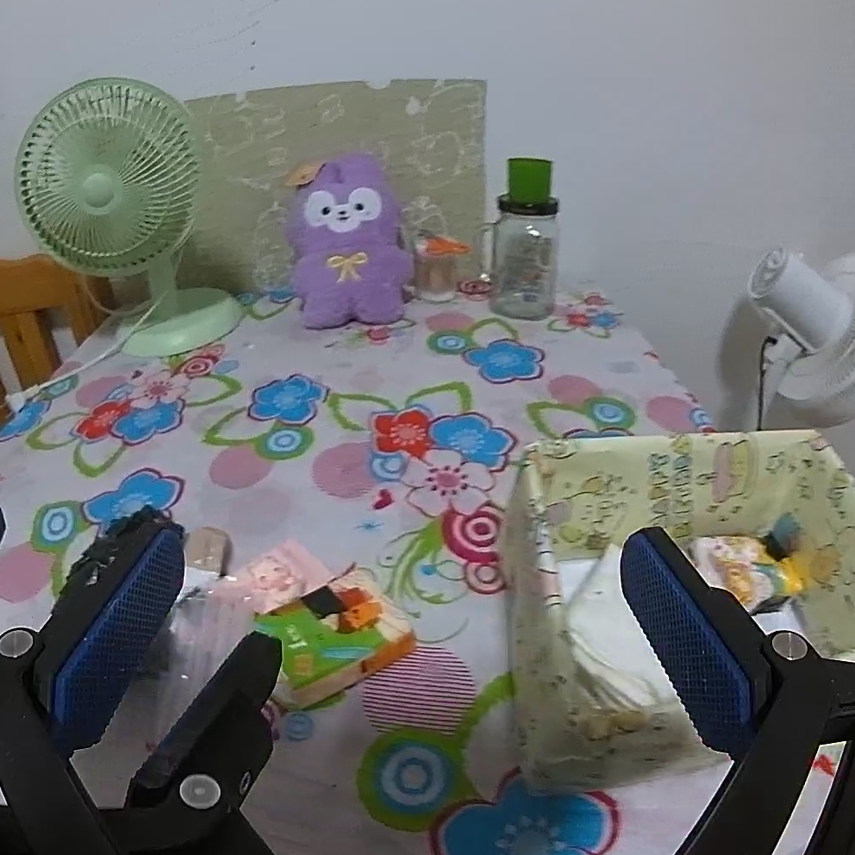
(1) If the robot turns its camera a little to the right, does the white fan @ (x=847, y=323) move toward the middle of the view?
A. no B. yes
Solution: B
(2) Reading the picture like a line of English text, which of the white fan @ (x=847, y=323) or the purple plush toy @ (x=354, y=269) would you reach last?
A. the purple plush toy B. the white fan
Solution: B
(3) Suppose the yellow printed paper box @ (x=584, y=495) moved straight down the image without any sideways drift. Would it end up in the right half of the frame?
A. no B. yes
Solution: B
